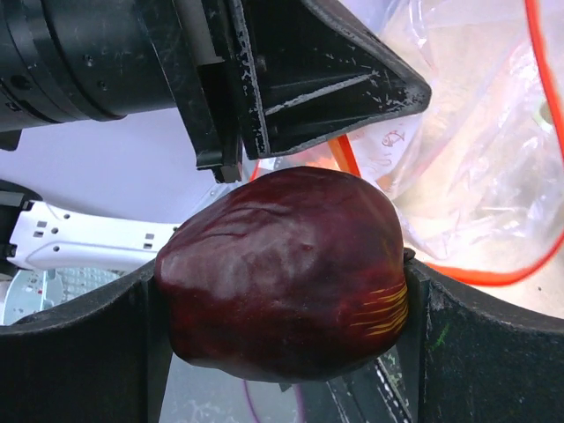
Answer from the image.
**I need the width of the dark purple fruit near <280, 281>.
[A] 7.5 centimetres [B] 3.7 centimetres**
A

